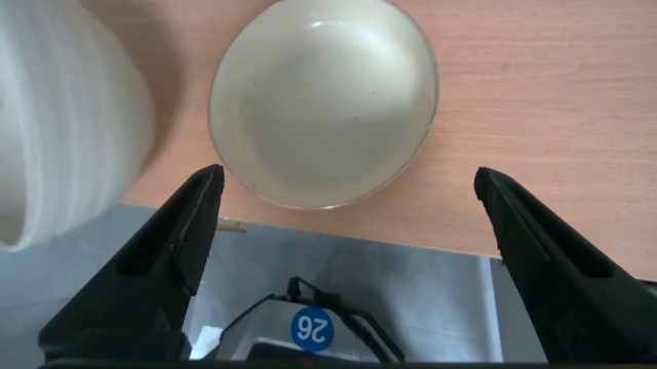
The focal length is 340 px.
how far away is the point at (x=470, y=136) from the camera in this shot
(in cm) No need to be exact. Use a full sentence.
From the viewpoint of this photo, the point at (x=470, y=136) is 20 centimeters away.
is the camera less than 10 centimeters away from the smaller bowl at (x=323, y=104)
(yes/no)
no
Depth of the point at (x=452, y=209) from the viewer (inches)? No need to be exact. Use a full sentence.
The distance from the camera to the point at (x=452, y=209) is 8 inches.
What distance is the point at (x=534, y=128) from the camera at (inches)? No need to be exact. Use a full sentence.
Relative to the camera, the point at (x=534, y=128) sits at a depth of 8 inches.
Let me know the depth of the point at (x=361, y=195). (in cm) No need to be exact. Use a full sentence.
The distance from the camera to the point at (x=361, y=195) is 20 centimeters.
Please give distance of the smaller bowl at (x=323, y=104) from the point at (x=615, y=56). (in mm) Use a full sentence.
Measured in 3D, the distance from the smaller bowl at (x=323, y=104) to the point at (x=615, y=56) is 178 millimeters.
